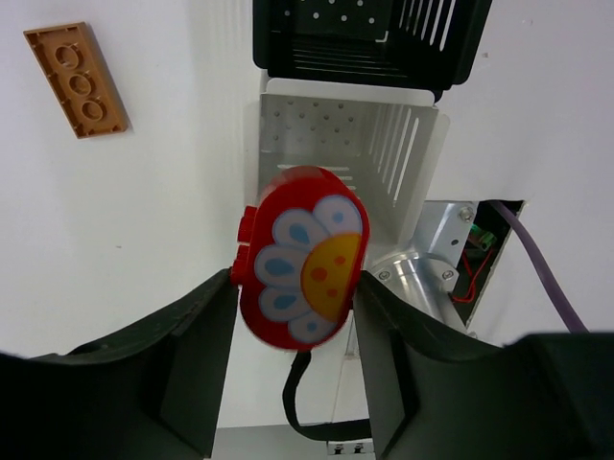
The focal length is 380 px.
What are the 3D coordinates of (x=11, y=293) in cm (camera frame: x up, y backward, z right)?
(-5.6, -33.0, -26.5)

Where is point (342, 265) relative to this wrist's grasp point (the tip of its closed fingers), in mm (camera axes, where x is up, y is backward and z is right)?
(6, 18, 18)

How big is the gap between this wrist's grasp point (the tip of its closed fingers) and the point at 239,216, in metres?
0.164

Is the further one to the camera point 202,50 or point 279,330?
point 202,50

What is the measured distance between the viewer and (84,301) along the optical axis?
0.343 meters

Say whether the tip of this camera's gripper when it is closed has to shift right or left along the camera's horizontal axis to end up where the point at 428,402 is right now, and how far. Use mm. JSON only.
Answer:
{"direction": "right", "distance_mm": 24}

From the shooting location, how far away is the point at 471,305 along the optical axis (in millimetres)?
387

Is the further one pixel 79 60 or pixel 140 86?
pixel 140 86

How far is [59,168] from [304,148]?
0.577ft

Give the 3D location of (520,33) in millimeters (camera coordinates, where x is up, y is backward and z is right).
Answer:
(124, -234, 132)

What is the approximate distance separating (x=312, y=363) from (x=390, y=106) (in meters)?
0.305

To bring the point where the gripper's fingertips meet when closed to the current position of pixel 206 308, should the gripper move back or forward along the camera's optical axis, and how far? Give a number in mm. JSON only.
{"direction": "back", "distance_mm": 46}

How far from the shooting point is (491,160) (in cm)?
28.6

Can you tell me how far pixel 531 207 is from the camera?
12.45 inches

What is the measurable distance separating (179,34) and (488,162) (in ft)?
0.767

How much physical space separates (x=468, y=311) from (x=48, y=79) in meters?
0.405

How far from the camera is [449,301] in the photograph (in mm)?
319

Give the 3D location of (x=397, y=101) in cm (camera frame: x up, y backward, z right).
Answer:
(5.3, -15.3, 3.6)

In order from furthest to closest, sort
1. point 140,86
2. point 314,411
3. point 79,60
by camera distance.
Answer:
point 314,411
point 140,86
point 79,60

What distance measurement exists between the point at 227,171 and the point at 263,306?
167mm

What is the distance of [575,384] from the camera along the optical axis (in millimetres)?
31

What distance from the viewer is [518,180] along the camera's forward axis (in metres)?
0.299

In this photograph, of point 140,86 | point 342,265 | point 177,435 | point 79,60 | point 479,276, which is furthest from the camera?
point 479,276

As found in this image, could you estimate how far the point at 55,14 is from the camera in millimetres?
214

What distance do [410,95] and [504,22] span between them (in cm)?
13.3

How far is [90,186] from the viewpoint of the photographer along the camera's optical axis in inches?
10.89

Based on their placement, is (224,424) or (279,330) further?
(224,424)
